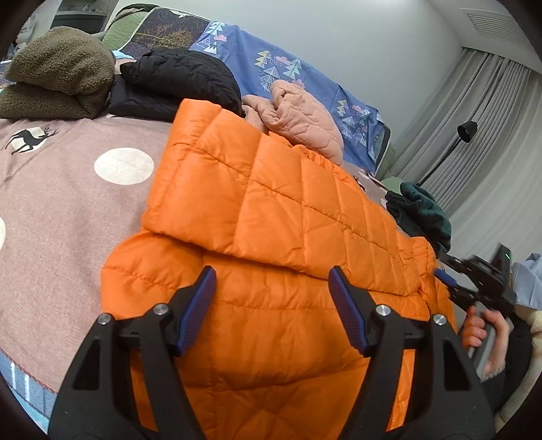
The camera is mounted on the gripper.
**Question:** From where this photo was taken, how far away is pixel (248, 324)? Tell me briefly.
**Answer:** Pixel (248, 324) is at a depth of 115 millimetres.

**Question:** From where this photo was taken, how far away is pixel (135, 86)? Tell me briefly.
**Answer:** Pixel (135, 86) is at a depth of 237 millimetres.

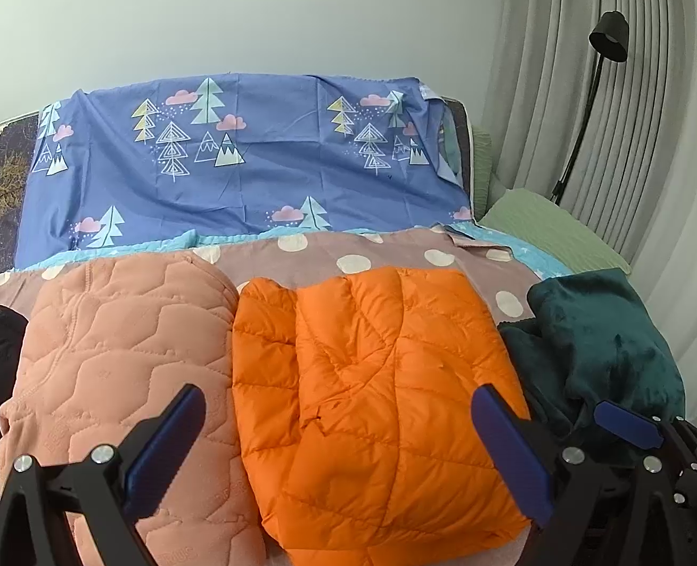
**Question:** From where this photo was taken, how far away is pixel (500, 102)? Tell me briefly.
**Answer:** Pixel (500, 102) is at a depth of 1150 millimetres.

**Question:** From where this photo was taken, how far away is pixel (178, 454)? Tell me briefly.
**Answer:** Pixel (178, 454) is at a depth of 81 millimetres.

